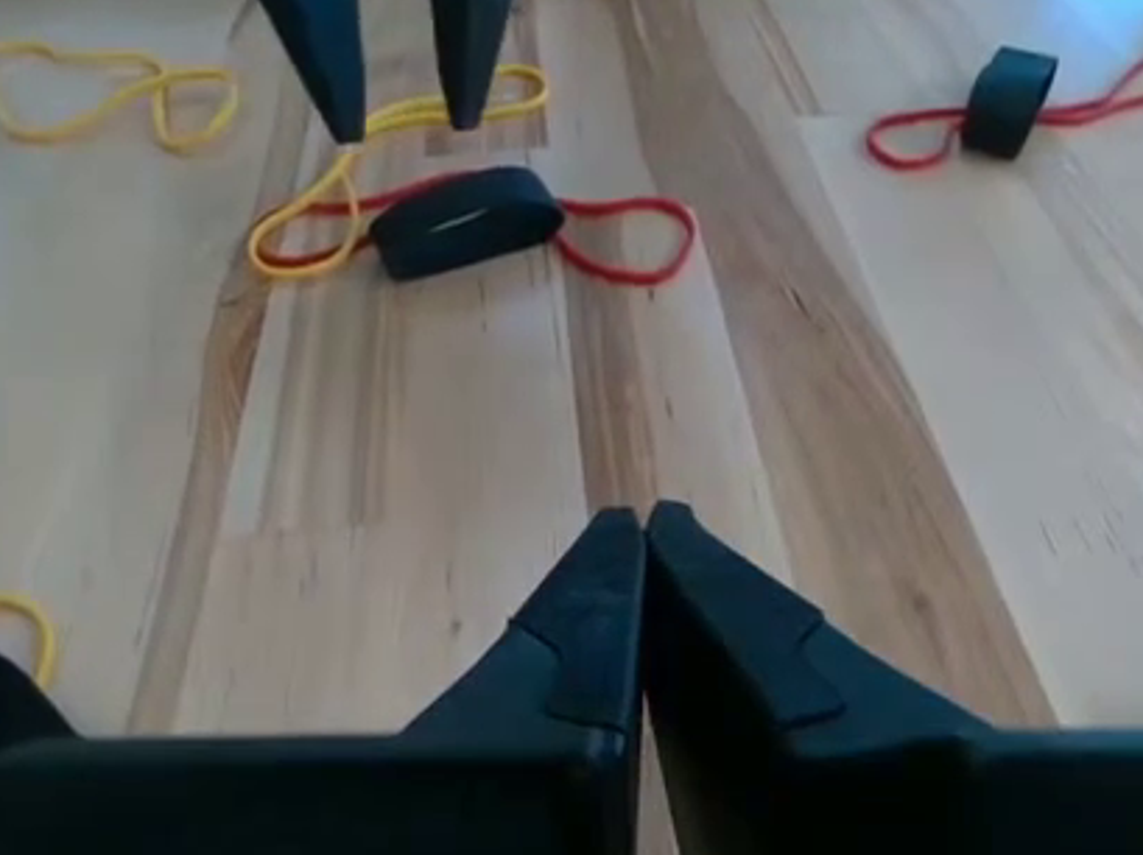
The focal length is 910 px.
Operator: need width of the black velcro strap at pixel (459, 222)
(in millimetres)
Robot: around 26 millimetres
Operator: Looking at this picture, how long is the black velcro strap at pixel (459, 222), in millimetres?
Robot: around 54 millimetres
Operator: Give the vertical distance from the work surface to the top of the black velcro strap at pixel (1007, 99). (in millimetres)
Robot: around 21 millimetres
